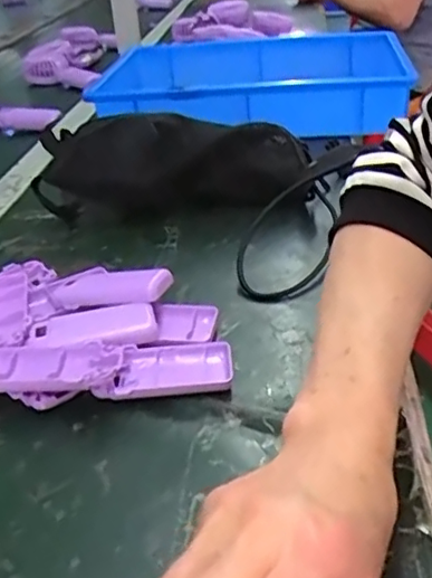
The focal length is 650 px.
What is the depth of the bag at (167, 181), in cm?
64.8
